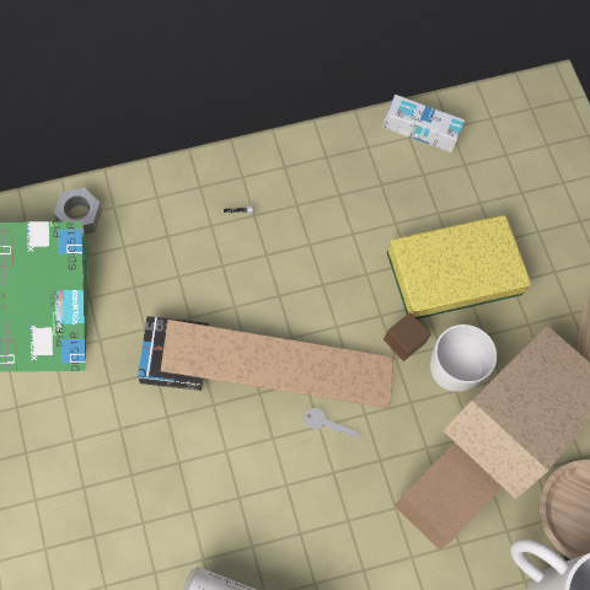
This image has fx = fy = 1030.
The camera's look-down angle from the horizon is 68°.
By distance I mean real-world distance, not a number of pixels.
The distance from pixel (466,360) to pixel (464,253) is 0.098 m.
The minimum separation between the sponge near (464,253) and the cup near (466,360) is 0.026 m.
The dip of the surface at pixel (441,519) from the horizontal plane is 0°.
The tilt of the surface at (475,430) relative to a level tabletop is 66°.
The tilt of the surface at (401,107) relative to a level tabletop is 0°.
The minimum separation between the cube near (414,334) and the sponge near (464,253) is 0.004 m.
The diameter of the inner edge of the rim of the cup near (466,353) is 0.050 m.
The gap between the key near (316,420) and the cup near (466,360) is 0.086 m.
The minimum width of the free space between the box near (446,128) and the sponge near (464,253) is 0.085 m.
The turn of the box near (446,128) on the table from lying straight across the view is 22°.
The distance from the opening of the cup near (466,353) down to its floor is 0.034 m.
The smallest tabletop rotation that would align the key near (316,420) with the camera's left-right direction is 12°.
